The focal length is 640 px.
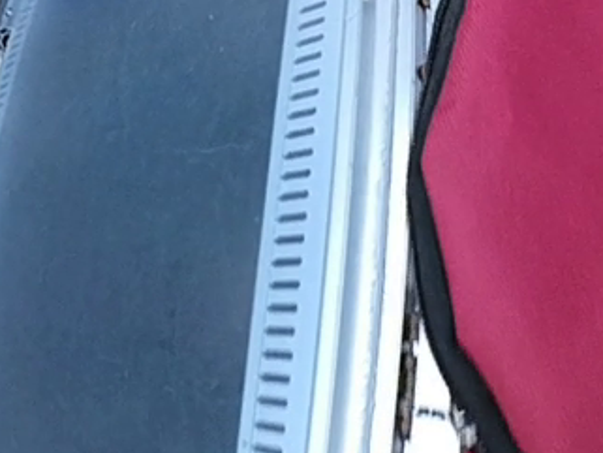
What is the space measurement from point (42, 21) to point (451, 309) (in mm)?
549

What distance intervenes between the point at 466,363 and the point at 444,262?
2.3 cm

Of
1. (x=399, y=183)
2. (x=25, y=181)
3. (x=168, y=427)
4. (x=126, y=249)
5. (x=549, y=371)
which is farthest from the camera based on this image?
(x=25, y=181)

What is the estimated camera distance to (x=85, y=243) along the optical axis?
407 mm

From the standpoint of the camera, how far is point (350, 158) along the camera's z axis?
11.81 inches

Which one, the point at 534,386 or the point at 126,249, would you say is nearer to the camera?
the point at 534,386

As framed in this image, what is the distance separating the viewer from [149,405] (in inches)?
13.01

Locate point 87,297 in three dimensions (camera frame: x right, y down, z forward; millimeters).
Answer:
(-136, 45, 389)

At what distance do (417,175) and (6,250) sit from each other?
42.0 centimetres

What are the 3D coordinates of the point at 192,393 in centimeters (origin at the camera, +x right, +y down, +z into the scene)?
(-5.6, 8.5, 31.6)

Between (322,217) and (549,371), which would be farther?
(322,217)

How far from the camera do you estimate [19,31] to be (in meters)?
0.588

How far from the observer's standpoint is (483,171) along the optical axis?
0.453 ft

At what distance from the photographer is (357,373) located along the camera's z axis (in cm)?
26.7

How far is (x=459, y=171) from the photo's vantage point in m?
0.140

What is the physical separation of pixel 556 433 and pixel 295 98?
0.242 metres

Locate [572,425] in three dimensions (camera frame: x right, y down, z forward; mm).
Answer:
(58, 42, 122)

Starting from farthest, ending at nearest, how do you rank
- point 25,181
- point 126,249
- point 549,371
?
point 25,181
point 126,249
point 549,371

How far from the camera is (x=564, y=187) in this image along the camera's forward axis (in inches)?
5.22

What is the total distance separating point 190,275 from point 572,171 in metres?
0.242

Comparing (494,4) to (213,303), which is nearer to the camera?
(494,4)

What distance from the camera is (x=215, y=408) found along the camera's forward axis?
0.304m

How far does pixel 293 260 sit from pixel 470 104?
0.171 meters
